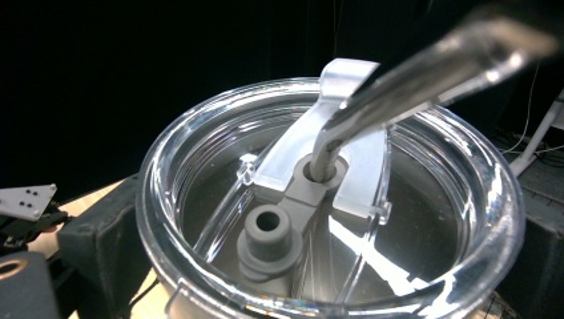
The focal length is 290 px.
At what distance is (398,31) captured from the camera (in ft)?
4.860

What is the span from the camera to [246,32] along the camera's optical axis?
1416mm

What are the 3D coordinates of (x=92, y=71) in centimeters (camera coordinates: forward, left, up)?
(102.5, 67.4, 31.9)

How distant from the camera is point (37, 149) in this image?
1.019 m

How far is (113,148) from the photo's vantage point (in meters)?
1.214

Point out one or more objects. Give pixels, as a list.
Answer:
- clear lid [329, 200]

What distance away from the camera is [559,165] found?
5.264ft

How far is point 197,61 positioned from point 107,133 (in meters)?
0.491

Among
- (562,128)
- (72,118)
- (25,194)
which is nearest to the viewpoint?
(25,194)

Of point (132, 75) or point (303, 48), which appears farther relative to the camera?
point (303, 48)

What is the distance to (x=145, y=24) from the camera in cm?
108.2

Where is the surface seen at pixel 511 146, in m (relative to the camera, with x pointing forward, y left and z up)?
(1.716, -1.383, 0.080)

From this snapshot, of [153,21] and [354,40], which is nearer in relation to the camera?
[153,21]

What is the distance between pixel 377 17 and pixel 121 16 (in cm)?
116.3

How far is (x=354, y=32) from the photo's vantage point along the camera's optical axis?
1518 millimetres

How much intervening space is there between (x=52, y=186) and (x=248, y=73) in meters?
1.286

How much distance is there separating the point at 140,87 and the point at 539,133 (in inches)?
77.95

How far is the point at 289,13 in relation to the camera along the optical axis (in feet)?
4.887
